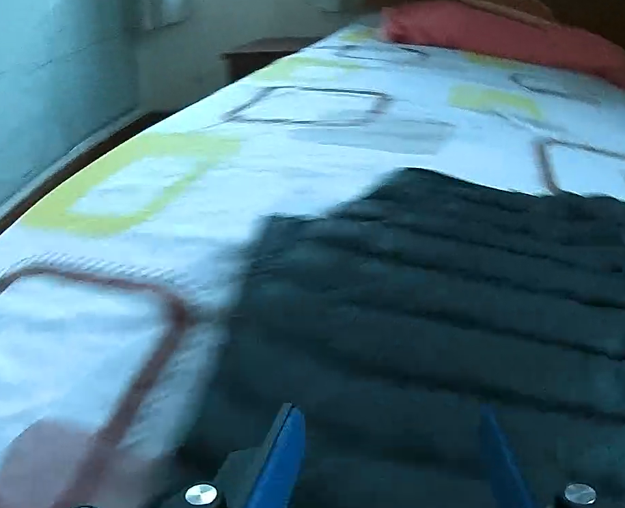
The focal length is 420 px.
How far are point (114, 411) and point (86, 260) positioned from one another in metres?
0.17

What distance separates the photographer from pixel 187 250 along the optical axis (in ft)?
1.11

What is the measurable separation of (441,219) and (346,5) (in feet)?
5.72

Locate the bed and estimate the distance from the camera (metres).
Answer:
(325,156), 0.480 metres

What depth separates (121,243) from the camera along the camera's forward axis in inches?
14.05

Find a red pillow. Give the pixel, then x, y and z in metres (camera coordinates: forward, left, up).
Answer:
[503, 39], at (1.150, -0.574, 0.722)

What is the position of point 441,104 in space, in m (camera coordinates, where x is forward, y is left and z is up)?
(0.667, -0.208, 0.260)

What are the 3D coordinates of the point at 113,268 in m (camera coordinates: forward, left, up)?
(0.329, 0.168, -0.007)

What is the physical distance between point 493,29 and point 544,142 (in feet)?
2.88

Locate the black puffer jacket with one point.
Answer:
(530, 333)

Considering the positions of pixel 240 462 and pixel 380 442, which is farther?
pixel 380 442

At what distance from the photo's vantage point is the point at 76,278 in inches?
12.66

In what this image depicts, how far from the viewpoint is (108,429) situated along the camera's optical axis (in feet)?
0.69

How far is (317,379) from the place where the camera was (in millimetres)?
211

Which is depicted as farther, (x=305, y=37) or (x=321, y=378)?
(x=305, y=37)

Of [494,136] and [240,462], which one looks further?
[494,136]

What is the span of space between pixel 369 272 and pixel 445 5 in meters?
1.39

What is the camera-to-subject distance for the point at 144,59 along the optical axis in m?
2.26

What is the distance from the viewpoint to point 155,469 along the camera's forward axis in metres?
0.19

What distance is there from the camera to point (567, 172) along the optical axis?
472 millimetres
